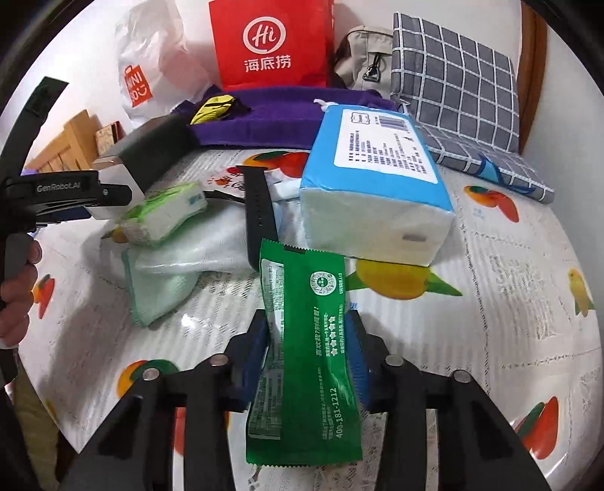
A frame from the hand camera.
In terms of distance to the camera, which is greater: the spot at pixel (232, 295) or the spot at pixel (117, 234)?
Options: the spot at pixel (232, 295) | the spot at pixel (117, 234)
the spot at pixel (117, 234)
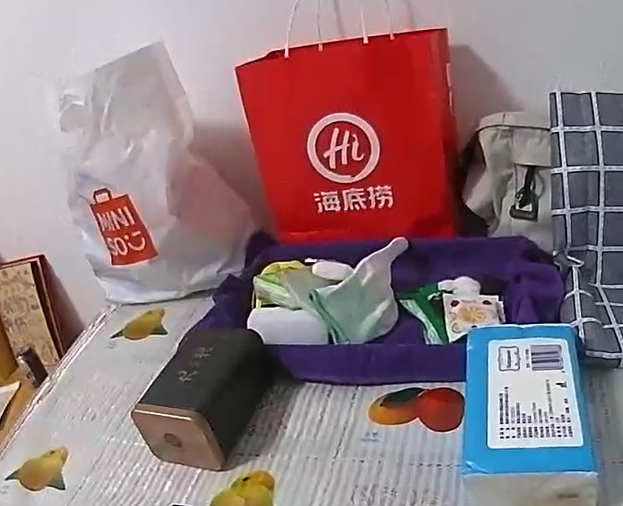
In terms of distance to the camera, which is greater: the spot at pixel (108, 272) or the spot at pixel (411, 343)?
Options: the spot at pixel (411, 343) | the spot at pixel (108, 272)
the spot at pixel (108, 272)
